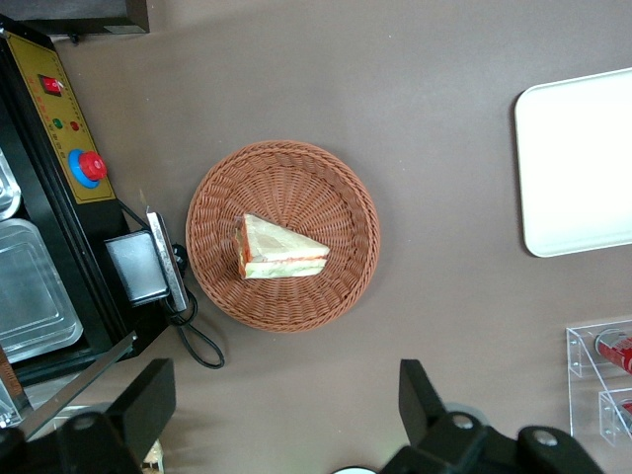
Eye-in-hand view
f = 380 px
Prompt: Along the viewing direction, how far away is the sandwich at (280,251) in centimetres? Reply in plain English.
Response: Looks like 53.3 cm.

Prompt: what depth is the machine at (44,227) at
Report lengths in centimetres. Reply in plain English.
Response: The machine at (44,227) sits about 49.2 cm away.

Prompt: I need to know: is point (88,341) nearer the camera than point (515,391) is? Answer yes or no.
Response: Yes

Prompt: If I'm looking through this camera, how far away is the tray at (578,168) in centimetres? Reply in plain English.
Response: Roughly 58.8 cm from the viewpoint.

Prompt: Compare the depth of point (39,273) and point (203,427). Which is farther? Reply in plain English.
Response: Farther: point (203,427)

